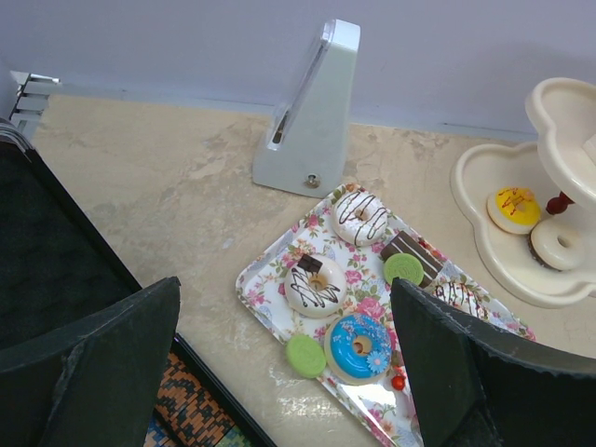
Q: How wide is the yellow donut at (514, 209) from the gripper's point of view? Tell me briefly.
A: Somewhere near 72 mm.
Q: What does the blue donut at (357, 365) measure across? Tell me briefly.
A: Just about 62 mm.
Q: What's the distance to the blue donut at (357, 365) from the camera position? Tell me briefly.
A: About 346 mm from the camera.
